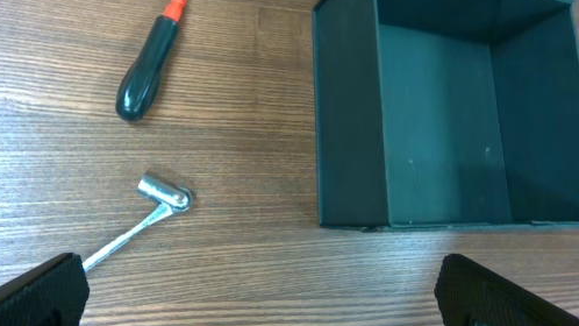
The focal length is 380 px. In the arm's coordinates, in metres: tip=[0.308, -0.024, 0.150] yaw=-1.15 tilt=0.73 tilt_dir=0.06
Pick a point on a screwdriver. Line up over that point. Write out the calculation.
Screwdriver: at (141, 83)
Going straight down, the gripper lands at: (187, 239)
Error right in the picture: about -0.036 m
Error up in the picture: about 0.097 m
Picture right, in the arm's axes = (cos(yaw), sin(yaw)) = (cos(-1.15), sin(-1.15)) = (0.408, -0.913)
Picture up, in the arm's axes = (-sin(yaw), cos(yaw)) = (0.913, 0.408)
Move = error right * picture right + error up * picture up = -0.036 * (0.408, -0.913) + 0.097 * (0.913, 0.408) = (0.074, 0.072) m
Goal = tip + move = (0.308, -0.024) + (0.074, 0.072) = (0.382, 0.048) m
Length of the move = sqrt(0.074^2 + 0.072^2) = 0.103 m
Lined up before moving (within 0.02 m)? 0.103 >= 0.02, so no
